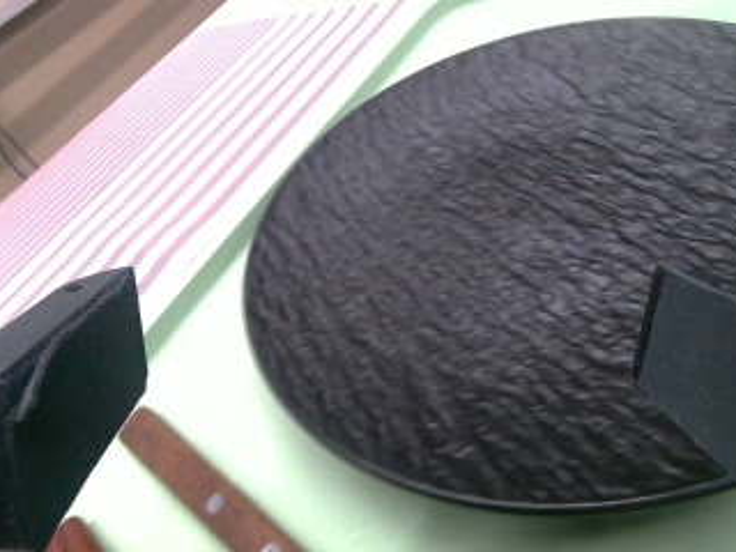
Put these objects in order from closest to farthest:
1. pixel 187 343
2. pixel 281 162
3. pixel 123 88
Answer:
pixel 187 343 → pixel 281 162 → pixel 123 88

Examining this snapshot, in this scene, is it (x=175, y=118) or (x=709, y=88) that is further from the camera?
(x=175, y=118)

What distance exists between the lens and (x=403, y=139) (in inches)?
9.16

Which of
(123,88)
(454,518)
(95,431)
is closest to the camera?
(95,431)

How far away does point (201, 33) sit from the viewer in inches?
20.53

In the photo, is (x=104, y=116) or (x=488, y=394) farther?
(x=104, y=116)

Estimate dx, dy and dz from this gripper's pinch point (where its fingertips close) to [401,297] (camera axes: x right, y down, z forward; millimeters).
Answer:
(9, 6, 69)

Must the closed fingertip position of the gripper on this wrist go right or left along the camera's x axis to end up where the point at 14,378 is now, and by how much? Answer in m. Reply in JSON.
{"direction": "left", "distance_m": 0.045}

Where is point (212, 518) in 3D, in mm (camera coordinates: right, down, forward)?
(-49, 77, 154)

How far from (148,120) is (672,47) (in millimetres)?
379

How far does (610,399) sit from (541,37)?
17.8cm

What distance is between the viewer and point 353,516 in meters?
0.150

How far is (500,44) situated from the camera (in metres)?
0.246

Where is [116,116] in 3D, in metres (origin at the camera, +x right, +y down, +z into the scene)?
(-0.239, -0.151, 0.456)

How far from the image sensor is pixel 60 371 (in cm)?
6.4

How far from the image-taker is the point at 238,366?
20.3 centimetres

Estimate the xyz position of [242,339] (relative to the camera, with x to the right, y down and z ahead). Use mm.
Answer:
(-54, 27, 211)

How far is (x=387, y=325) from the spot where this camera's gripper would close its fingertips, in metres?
0.065

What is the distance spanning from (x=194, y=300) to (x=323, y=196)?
0.256ft

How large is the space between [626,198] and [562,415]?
8.3 centimetres

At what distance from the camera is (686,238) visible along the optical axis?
159 mm

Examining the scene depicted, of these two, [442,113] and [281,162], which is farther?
[281,162]

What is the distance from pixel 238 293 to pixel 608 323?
0.154 metres

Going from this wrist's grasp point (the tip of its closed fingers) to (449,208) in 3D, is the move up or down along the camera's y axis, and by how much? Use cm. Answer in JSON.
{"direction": "up", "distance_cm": 2.9}

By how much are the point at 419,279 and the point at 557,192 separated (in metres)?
0.061

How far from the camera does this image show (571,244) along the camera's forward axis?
0.173 m

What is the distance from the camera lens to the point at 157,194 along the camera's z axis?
12.79 inches
